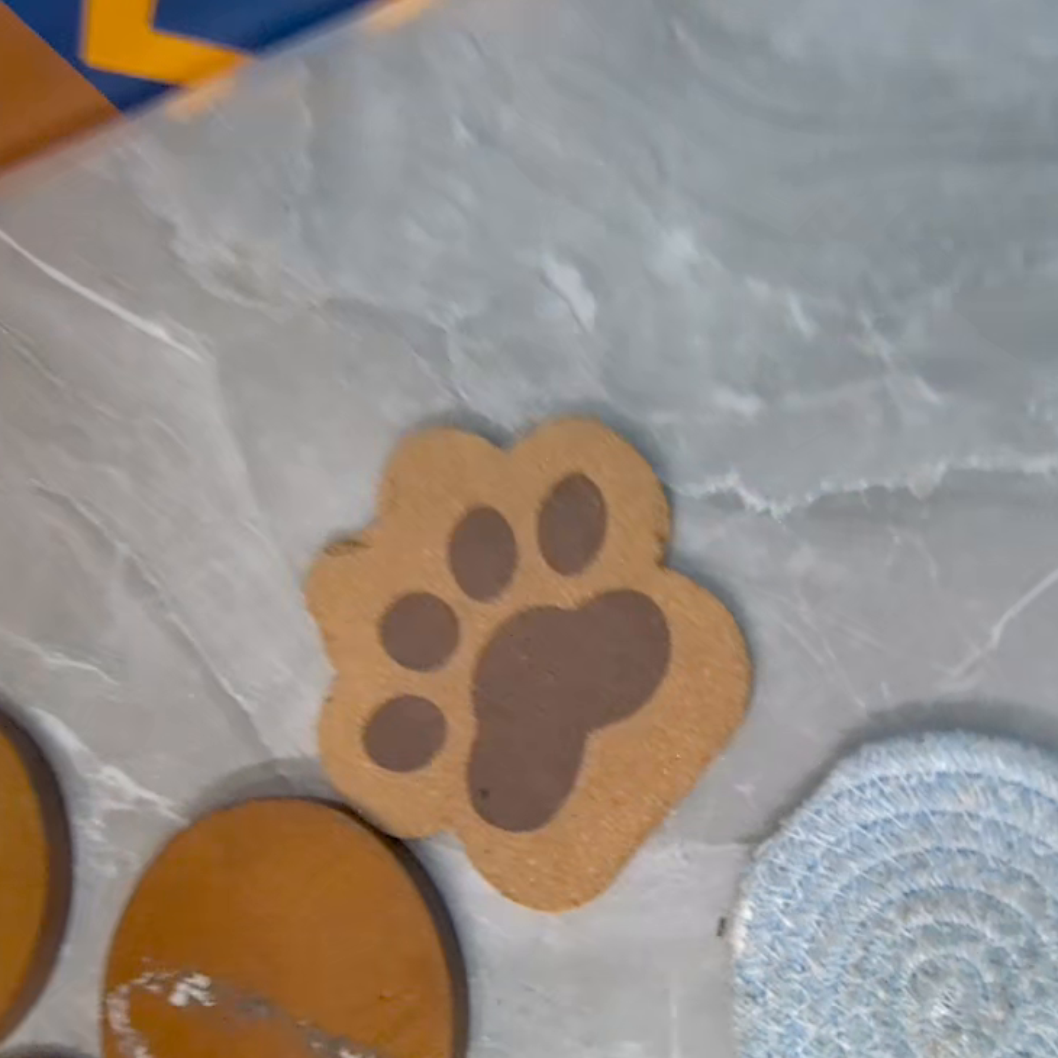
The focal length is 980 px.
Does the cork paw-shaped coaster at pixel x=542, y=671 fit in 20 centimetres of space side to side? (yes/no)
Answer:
Yes
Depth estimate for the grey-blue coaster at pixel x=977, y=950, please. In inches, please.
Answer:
8.5 inches
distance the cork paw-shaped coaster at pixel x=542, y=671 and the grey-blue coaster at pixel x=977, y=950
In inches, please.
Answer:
4.7 inches
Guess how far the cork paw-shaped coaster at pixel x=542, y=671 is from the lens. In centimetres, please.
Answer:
25.7 centimetres
